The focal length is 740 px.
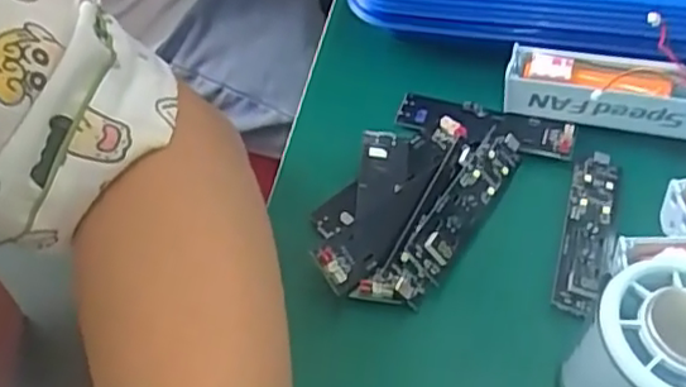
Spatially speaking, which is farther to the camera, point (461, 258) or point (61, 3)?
point (461, 258)

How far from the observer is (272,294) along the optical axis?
0.305 metres

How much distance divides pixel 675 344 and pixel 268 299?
15.2 cm

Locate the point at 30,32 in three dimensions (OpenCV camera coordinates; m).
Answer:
(-0.111, -0.057, 0.262)

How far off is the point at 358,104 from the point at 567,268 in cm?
13.8

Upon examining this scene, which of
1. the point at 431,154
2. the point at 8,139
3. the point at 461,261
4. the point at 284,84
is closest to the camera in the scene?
the point at 8,139

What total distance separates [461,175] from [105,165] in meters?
0.163

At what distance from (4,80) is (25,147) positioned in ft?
0.082

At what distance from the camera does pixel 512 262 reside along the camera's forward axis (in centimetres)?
33.3

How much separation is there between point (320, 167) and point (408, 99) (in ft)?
0.206

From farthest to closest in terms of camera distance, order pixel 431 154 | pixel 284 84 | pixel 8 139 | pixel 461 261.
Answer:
pixel 284 84
pixel 431 154
pixel 461 261
pixel 8 139

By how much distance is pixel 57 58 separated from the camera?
0.874 ft

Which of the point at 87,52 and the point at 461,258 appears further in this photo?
the point at 461,258

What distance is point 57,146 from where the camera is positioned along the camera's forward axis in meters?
0.269

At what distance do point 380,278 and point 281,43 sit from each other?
1.250 ft

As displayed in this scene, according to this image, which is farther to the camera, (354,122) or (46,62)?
(354,122)

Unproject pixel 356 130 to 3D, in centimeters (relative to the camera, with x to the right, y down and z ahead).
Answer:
(0.7, -3.2, 38.1)

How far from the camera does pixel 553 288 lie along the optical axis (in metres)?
0.321

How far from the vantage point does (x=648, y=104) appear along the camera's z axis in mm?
354

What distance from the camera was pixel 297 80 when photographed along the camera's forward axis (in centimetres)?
64.3

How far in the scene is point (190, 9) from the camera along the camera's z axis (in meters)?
0.701

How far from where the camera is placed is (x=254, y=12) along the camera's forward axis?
685 millimetres

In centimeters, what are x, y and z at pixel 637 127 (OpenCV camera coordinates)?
(14.6, -3.3, 36.9)
